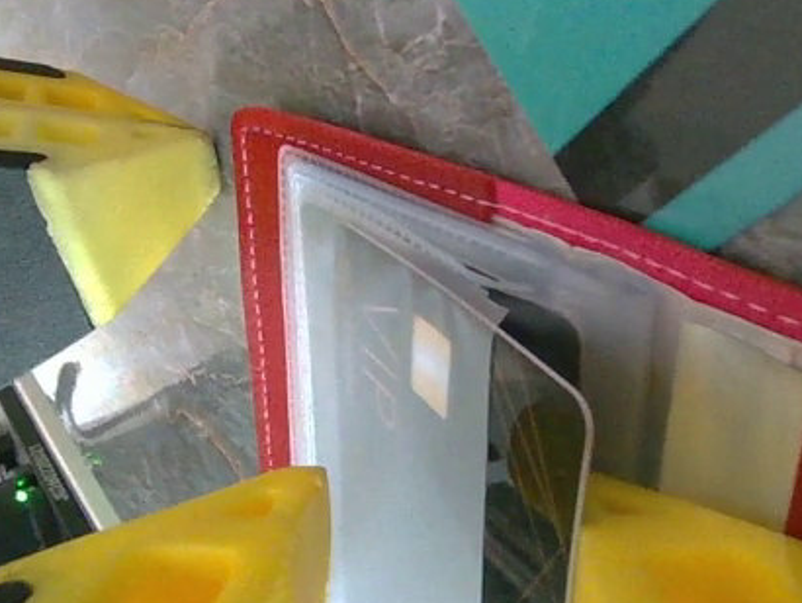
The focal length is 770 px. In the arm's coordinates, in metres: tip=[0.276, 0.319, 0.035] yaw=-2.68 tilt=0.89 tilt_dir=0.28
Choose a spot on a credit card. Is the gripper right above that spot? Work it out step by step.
Credit card: at (429, 417)
Spot straight below the gripper: (470, 485)
Error right in the picture ≈ -0.009 m
Error up in the picture ≈ 0.005 m
Picture right, in the arm's axes = (cos(yaw), sin(yaw)) = (cos(-2.68), sin(-2.68)) = (-0.895, -0.445)
Picture up, in the arm's axes = (-sin(yaw), cos(yaw)) = (0.445, -0.895)
Move = error right × picture right + error up × picture up = -0.009 × (-0.895, -0.445) + 0.005 × (0.445, -0.895) = (0.010, 0.000) m
Target = tip + move = (0.276, 0.319) + (0.010, 0.000) = (0.286, 0.319) m
Distance to move = √(0.010² + 0.000²) = 0.010 m
Lined up (within 0.02 m)? 0.010 < 0.02, so yes
